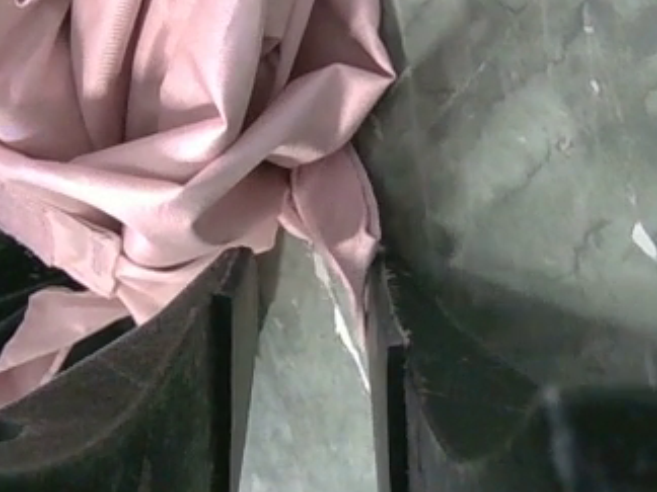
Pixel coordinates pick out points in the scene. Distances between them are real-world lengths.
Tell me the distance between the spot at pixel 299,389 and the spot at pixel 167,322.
0.101m
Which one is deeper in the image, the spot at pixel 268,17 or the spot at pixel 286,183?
The spot at pixel 286,183
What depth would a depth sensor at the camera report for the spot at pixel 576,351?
0.119m
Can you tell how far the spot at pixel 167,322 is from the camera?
0.112m
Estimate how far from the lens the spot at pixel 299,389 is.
0.209m
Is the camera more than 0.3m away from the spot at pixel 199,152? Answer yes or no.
No
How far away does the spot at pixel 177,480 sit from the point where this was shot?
0.089m
